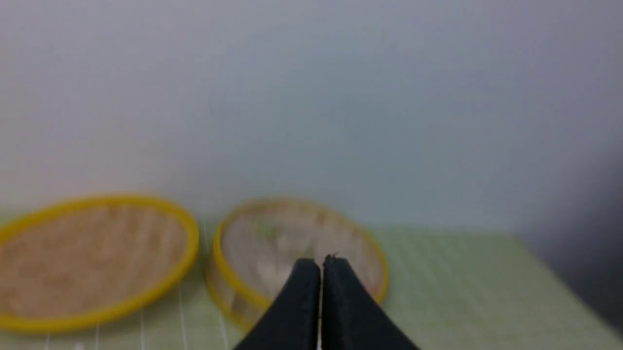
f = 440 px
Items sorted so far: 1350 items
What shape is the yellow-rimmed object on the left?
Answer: It looks round, seen as an oval from this angle.
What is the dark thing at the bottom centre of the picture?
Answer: It looks like the dark fingers of the gripper, with a narrow gap between them.
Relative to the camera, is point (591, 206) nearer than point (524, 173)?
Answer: No.
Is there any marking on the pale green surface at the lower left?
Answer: Yes, there are faint, blurry lines running across it.
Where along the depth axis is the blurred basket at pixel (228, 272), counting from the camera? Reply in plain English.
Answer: Measured from the camera, the blurred basket at pixel (228, 272) is 54.2 centimeters away.
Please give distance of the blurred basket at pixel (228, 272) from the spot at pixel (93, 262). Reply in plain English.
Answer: The distance from the blurred basket at pixel (228, 272) to the spot at pixel (93, 262) is 16.4 centimeters.
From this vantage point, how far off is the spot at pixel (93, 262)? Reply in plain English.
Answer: The camera is separated from the spot at pixel (93, 262) by 53.7 centimeters.
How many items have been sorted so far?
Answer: 1350 items
